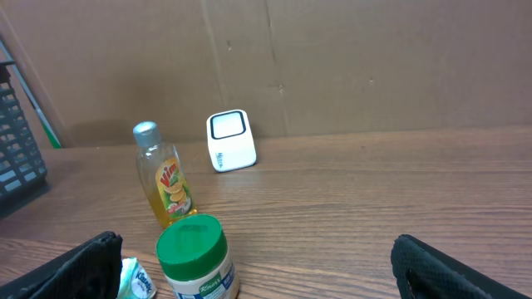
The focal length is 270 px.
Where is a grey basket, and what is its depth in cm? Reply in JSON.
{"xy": [22, 169], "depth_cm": 55.9}
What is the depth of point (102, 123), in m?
0.828
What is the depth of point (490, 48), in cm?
46.3
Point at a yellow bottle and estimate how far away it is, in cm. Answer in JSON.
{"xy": [167, 189], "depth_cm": 37.4}
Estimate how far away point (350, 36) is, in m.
0.518
